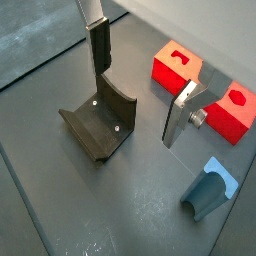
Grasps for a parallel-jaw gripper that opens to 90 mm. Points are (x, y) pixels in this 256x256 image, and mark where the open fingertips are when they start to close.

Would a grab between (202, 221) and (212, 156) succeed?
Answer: Yes

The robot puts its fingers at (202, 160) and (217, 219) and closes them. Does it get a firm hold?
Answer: Yes

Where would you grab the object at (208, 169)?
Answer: [[196, 166], [225, 208]]

